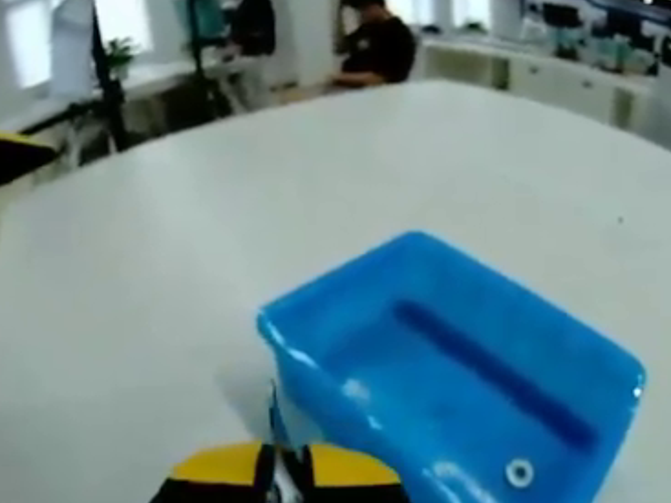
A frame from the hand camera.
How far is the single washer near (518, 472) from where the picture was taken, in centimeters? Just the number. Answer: 15.5
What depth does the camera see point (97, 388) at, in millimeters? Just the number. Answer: 201
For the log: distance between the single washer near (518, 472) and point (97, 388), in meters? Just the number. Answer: 0.248
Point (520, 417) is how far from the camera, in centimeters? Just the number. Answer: 18.4
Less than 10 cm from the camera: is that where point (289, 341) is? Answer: no
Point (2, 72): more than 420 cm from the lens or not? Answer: no
